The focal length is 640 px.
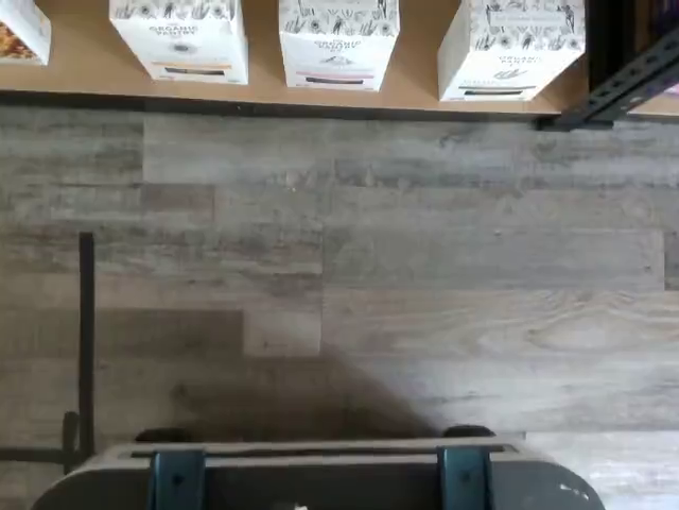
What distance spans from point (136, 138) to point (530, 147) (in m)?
0.552

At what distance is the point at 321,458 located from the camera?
1.866ft

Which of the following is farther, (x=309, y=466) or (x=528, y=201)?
(x=528, y=201)

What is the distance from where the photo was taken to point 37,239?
2.851ft

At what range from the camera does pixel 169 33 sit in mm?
671

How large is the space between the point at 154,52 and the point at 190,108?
0.467ft

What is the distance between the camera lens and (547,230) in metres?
0.909

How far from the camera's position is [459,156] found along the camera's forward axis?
0.908m

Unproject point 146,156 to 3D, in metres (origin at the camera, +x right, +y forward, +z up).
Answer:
(-0.277, 0.881, 0.151)

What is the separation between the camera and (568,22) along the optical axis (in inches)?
25.93

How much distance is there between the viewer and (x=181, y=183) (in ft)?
2.896

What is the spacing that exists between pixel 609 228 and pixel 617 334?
0.149m

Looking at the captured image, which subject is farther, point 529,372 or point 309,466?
point 529,372

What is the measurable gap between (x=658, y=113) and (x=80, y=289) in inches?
32.52

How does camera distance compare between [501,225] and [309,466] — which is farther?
[501,225]

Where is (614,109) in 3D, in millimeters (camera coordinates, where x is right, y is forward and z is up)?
(341, 826, 201)

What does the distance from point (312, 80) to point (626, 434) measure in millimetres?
647

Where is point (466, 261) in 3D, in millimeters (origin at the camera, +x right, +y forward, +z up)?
(166, 899, 7)

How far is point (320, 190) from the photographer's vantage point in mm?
893

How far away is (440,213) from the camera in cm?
90.1

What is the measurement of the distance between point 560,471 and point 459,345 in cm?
33.7
